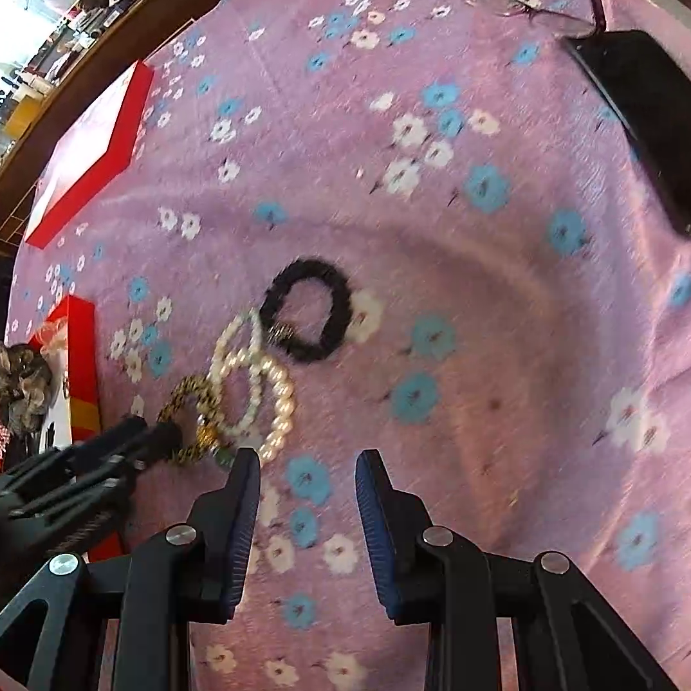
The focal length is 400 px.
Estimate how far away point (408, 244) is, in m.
0.19
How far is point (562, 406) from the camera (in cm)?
13.9
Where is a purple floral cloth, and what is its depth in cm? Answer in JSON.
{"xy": [581, 379], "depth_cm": 13.6}
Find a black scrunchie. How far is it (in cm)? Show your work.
Location: (303, 269)
Endpoints: (280, 347), (339, 271)
Size in the image = √((339 - 280)² + (347 - 271)²) = 96 px
True size ≈ 5.3 cm
Depth = focal length × true size / size in the image = 400 × 5.3 / 96 = 22.1 cm
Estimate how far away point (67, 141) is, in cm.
49.2
